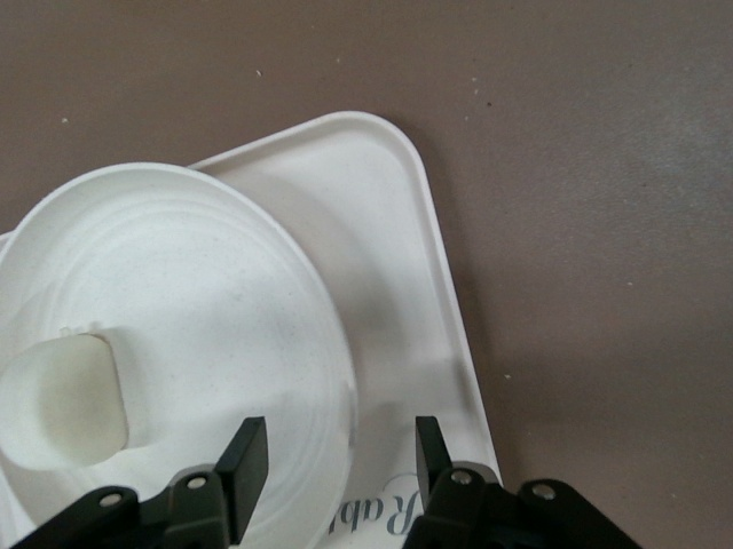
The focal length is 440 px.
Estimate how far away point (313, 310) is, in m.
0.19
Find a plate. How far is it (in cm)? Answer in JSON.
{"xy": [171, 297], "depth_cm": 21.1}
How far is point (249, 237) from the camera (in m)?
0.20
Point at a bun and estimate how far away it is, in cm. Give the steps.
Position in the image: (64, 395)
Edges: (47, 341), (68, 466)
Apparent size = √((68 - 47)² + (466 - 341)²) = 127 px
Physical size ≈ 5.7 cm
Distance = focal length × physical size / apparent size = 440 × 5.7 / 127 = 19.7 cm
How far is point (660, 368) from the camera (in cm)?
16.9
